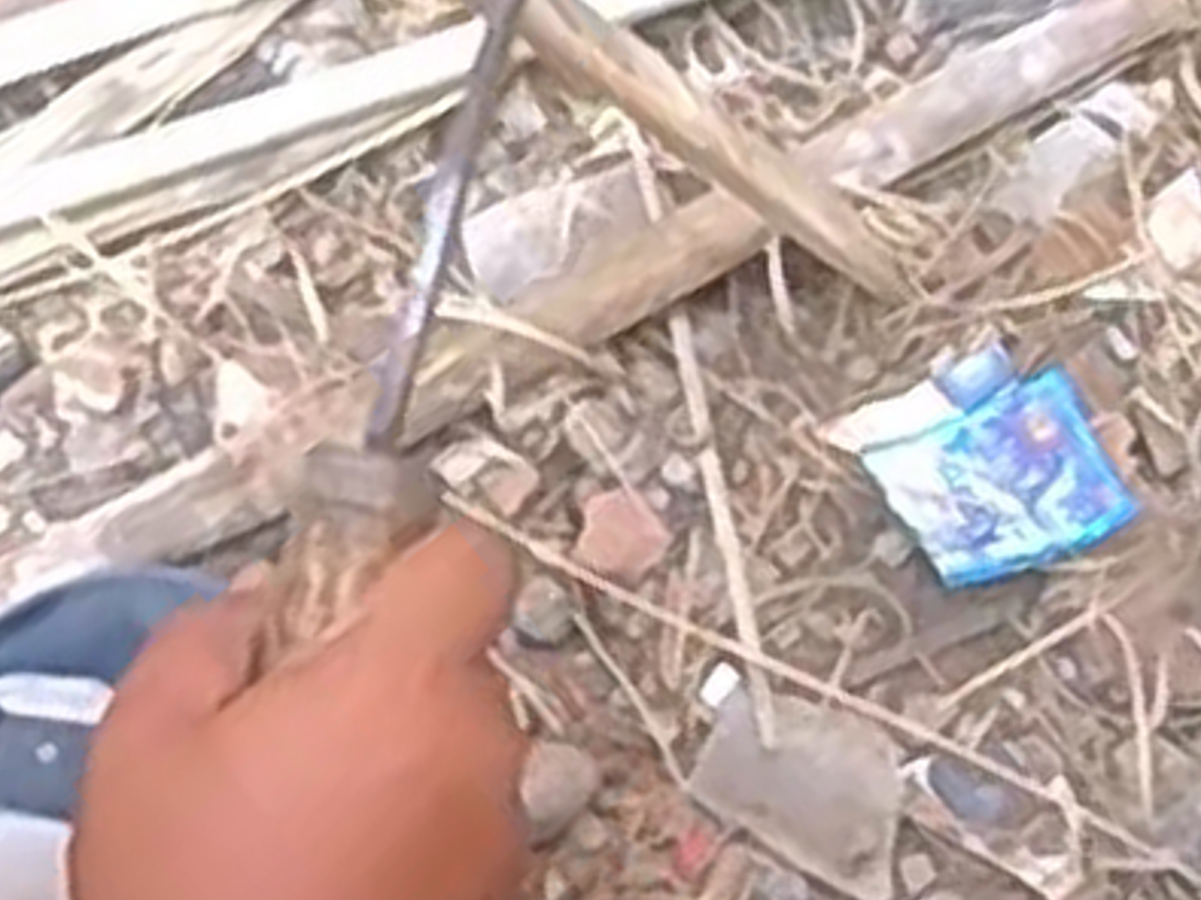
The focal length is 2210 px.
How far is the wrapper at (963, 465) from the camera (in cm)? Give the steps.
Opposite edges: (892, 515), (1088, 409)
Real size ≈ 7.2 cm
Size in the image = √((1088 − 892)² + (515 − 409)²) = 223 px
Depth = focal length × real size / size in the image = 2210 × 7.2 / 223 = 71.4 cm
